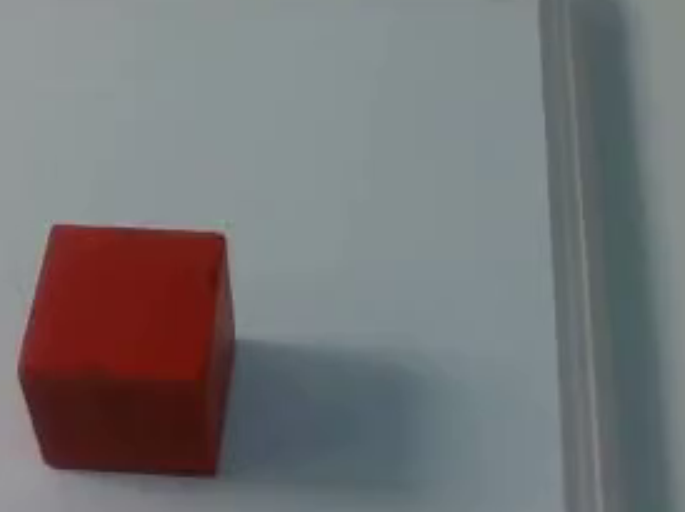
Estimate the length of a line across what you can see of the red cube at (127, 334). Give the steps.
Real span: about 6.9 cm
Edge pixels: (121, 470), (132, 228)
Apparent span = sqrt((132 - 121)^2 + (470 - 228)^2) = 242 px
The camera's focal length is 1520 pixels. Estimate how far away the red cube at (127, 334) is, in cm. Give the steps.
Depth = focal length * real span / apparent span = 1520 * 6.9 / 242 = 43.3 cm
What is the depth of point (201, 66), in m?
0.547
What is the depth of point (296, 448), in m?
0.441
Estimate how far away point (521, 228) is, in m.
0.492
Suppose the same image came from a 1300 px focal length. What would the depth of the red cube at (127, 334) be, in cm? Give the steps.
Depth = focal length * real span / apparent span = 1300 * 6.9 / 242 = 37.1 cm
